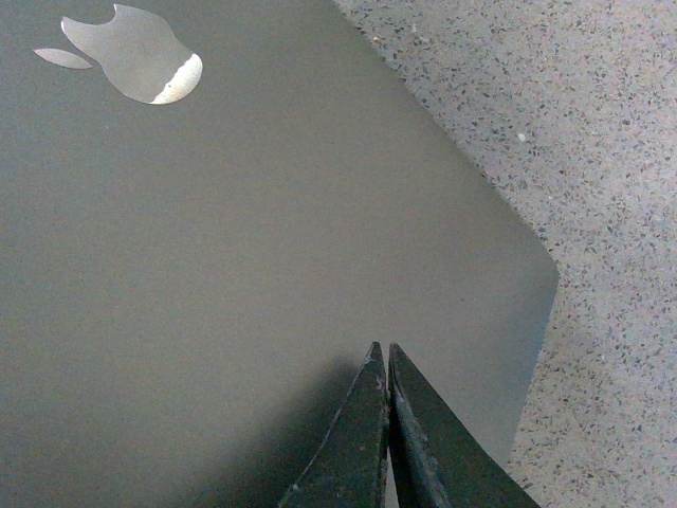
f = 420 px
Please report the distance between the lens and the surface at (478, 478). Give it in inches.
Roughly 2.4 inches.
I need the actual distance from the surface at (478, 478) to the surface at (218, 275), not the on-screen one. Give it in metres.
Approximately 0.065 metres.
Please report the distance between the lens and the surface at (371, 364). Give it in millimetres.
The depth is 88 millimetres.
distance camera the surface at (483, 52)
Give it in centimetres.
The surface at (483, 52) sits about 20.3 centimetres away.
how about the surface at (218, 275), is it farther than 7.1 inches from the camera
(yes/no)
no
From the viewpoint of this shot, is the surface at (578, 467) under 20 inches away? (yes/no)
yes
